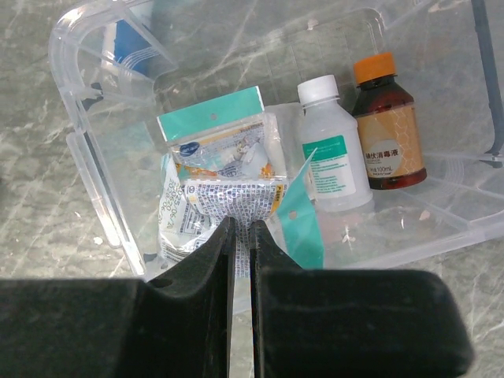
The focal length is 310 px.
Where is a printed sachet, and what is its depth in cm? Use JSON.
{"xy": [227, 201], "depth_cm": 14.4}
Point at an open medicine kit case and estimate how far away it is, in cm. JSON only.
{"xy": [87, 157], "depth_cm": 15.2}
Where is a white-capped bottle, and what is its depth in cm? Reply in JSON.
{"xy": [331, 157], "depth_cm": 22.5}
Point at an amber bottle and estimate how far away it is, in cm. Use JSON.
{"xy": [386, 134], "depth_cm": 22.5}
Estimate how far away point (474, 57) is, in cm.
25.7
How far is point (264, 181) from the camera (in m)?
0.142
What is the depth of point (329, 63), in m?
0.258
